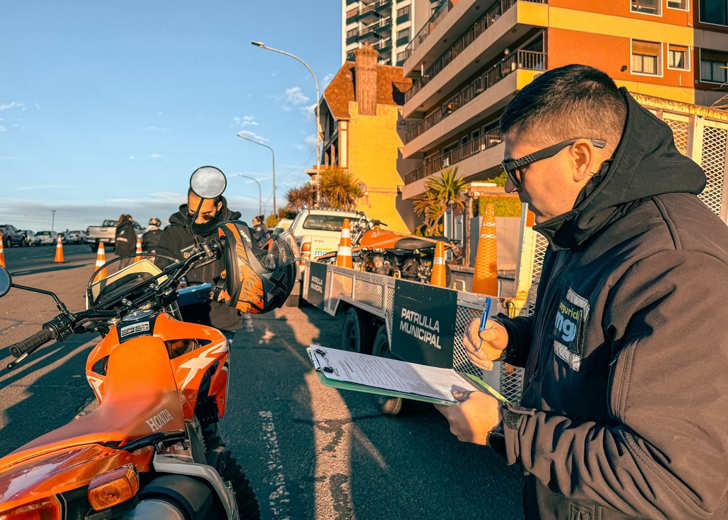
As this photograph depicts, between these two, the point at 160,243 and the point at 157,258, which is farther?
the point at 160,243

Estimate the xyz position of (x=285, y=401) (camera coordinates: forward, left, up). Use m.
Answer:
(4.78, 0.75, -1.36)

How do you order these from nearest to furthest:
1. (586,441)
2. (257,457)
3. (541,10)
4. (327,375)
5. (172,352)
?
(586,441), (327,375), (172,352), (257,457), (541,10)

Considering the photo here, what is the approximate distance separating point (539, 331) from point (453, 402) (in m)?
0.38

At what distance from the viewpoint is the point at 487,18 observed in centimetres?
2434

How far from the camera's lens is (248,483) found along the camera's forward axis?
7.12 ft

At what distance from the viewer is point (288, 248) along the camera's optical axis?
2.57 m

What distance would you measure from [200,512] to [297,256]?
1363 millimetres

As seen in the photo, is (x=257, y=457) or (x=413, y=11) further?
(x=413, y=11)

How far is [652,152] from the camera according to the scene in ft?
3.83

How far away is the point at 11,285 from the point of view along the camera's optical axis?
74.3 inches

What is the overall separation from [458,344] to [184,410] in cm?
186

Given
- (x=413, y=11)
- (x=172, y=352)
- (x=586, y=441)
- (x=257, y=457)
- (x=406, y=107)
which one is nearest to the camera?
(x=586, y=441)

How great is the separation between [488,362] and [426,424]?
274 cm

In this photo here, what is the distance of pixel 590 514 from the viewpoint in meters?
1.16

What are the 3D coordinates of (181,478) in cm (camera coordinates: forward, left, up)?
(164, 60, -72)

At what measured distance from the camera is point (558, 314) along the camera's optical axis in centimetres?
130

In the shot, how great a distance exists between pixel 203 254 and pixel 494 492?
2.33m

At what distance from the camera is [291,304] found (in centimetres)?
1035

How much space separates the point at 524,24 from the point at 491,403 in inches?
906

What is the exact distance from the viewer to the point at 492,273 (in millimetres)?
4527

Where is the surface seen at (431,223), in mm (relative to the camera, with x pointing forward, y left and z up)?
(24578, -3331, 1815)

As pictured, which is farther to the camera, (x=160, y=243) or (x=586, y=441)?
(x=160, y=243)
